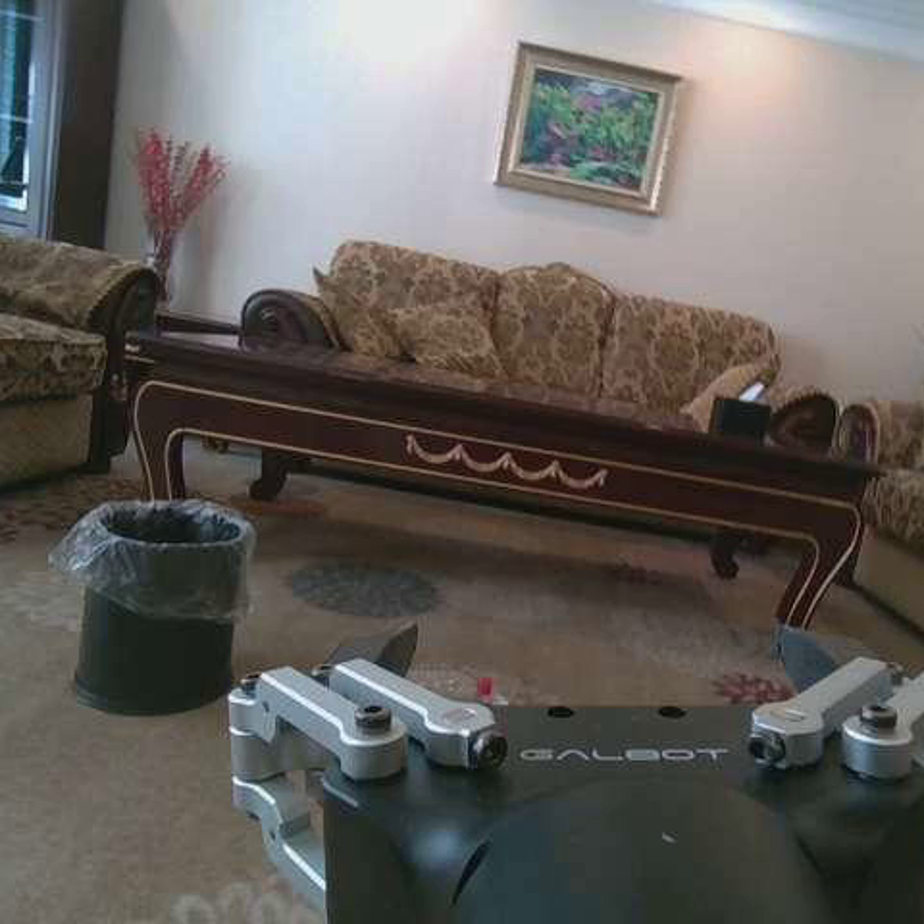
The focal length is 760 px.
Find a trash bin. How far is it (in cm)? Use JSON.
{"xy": [160, 566], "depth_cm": 104.5}
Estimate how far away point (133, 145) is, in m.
3.492
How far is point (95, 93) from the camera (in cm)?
328.5
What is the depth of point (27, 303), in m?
2.094
